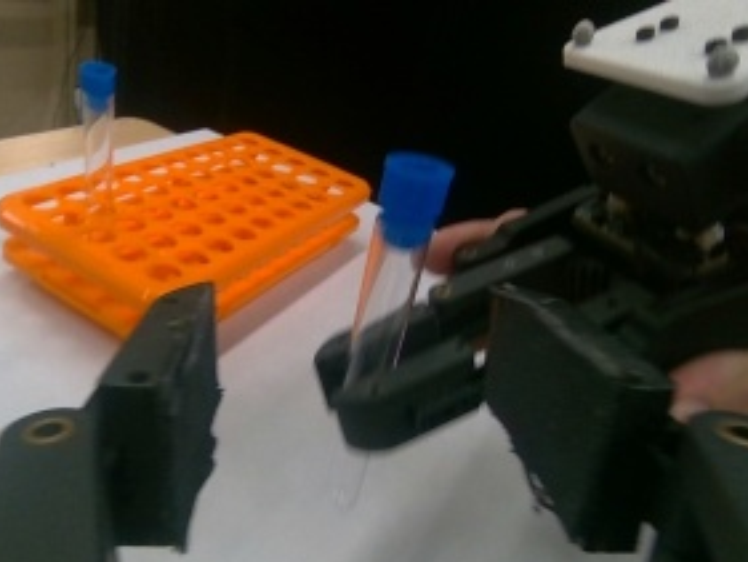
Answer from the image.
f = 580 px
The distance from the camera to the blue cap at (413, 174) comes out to 130 mm.
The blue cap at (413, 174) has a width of 14 mm.
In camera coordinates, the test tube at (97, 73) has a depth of 272 mm.
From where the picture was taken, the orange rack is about 363 mm away.
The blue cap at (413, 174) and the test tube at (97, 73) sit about 204 mm from each other.
